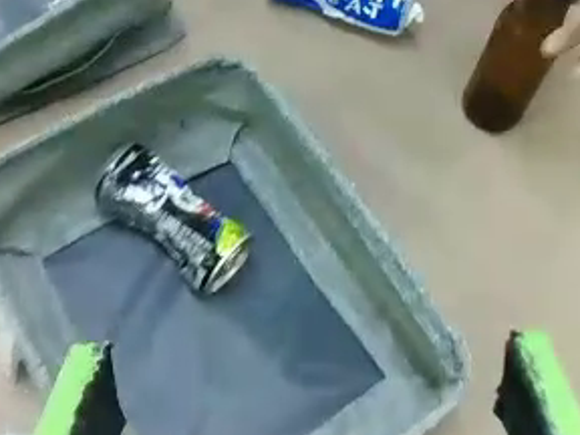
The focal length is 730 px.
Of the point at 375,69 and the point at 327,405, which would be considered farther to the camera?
the point at 375,69

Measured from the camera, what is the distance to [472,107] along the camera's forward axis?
58.3 cm

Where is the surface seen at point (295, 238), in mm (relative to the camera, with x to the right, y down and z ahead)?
(4, 15, 523)

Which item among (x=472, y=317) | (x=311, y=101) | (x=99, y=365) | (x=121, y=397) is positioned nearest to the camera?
(x=99, y=365)

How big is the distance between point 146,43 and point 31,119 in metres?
0.12

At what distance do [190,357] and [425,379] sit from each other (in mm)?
158

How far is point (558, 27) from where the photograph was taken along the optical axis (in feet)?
1.58

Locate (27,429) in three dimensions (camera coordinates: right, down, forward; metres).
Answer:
(-0.175, 0.145, 0.454)

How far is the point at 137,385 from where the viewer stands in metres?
0.47

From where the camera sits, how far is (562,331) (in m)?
0.52

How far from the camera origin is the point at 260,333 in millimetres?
496

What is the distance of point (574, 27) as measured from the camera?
47.6cm

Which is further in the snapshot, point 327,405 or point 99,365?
point 327,405

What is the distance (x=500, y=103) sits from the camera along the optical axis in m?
0.56

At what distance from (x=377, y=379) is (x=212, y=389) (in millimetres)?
111

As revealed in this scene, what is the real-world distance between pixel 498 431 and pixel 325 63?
1.078ft

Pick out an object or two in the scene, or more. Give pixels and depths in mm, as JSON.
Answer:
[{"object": "basket", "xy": [361, 236], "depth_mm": 456}]

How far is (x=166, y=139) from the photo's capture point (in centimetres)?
53.6
